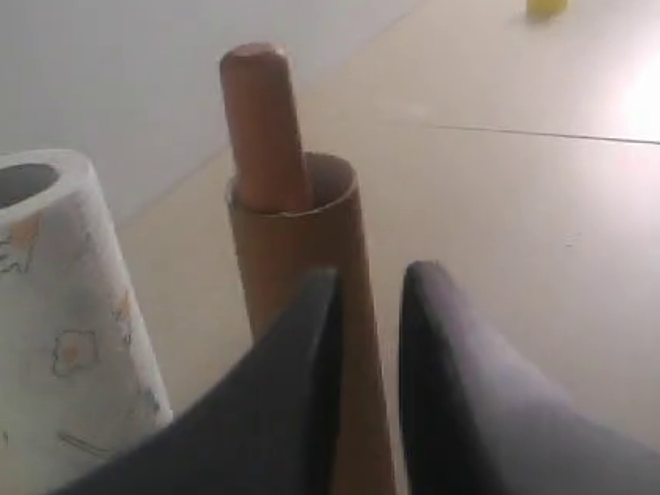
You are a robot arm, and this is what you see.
1. If my eyes are on the roll and I'm where the camera is, should I glance left or right to spot the tube?
Right.
2. If the roll is going to bump into the tube by moving sideways, it has to move which way in the picture, left or right?
Right.
